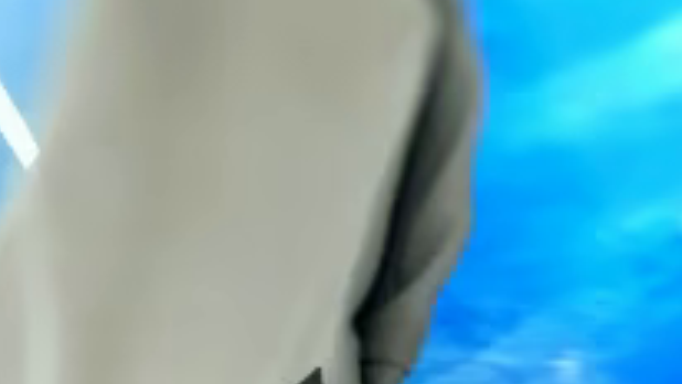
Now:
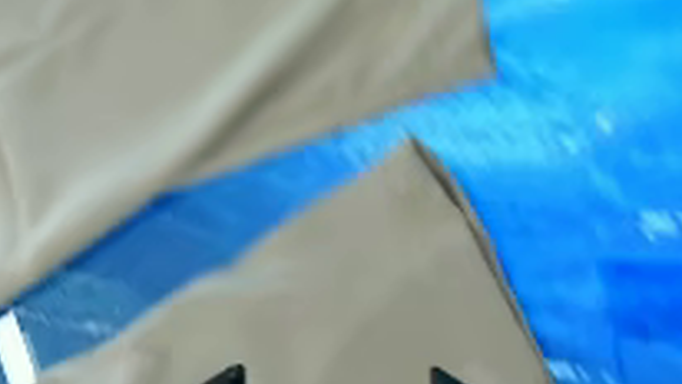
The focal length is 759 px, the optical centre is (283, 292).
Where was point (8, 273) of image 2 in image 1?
out of view
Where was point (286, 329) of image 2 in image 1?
out of view
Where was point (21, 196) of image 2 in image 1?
out of view
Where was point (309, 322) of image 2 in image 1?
out of view
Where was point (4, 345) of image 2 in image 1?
out of view
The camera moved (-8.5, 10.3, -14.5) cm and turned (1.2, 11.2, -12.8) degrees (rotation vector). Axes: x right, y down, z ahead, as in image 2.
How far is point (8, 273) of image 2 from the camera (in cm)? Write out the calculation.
Match in image 1: out of view, so can't triangulate
Estimated depth ≈ 47.7 cm
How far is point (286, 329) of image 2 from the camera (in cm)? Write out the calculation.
Match in image 1: out of view, so can't triangulate
Estimated depth ≈ 39.0 cm
